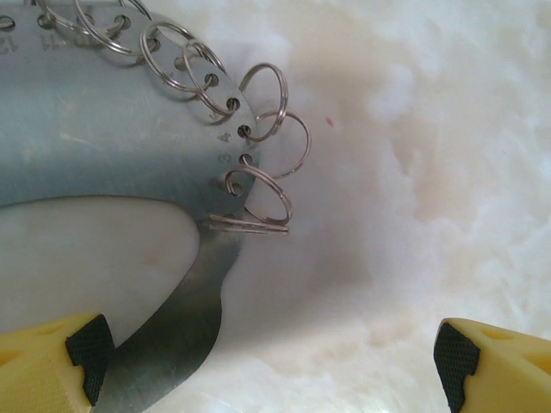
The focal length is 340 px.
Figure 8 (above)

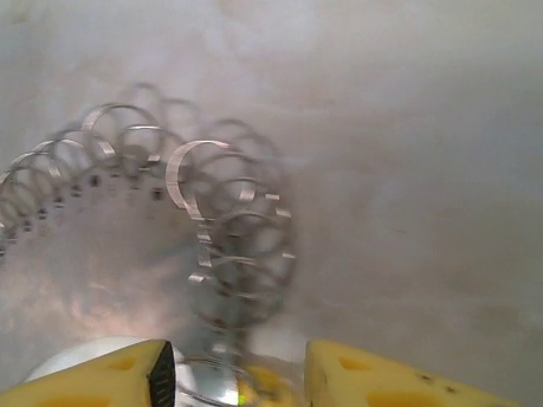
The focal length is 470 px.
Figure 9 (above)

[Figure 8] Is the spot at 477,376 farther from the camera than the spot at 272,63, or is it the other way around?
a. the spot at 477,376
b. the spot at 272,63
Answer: b
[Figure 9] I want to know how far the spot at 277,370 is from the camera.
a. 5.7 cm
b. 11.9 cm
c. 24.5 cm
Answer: b
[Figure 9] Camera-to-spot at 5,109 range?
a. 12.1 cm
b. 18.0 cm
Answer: b
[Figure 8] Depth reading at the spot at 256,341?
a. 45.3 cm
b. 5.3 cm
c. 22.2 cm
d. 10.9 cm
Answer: d
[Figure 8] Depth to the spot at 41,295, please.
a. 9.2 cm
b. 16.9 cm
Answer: a
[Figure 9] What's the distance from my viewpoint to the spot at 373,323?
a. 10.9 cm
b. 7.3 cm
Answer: a
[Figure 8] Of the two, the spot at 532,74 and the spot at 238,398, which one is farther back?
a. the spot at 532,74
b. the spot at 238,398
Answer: a
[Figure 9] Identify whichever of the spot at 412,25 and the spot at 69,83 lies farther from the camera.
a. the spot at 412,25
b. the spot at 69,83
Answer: b
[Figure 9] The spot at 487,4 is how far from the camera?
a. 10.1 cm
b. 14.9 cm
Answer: a
